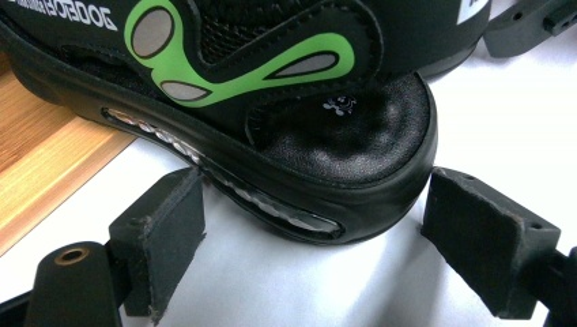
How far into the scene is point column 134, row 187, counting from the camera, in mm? 115 mm
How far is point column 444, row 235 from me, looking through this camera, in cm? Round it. 8 cm
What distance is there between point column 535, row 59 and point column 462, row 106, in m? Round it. 0.05 m
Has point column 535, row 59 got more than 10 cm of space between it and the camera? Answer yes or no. Yes
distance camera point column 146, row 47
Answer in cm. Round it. 8 cm
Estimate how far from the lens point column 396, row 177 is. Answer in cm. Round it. 9 cm
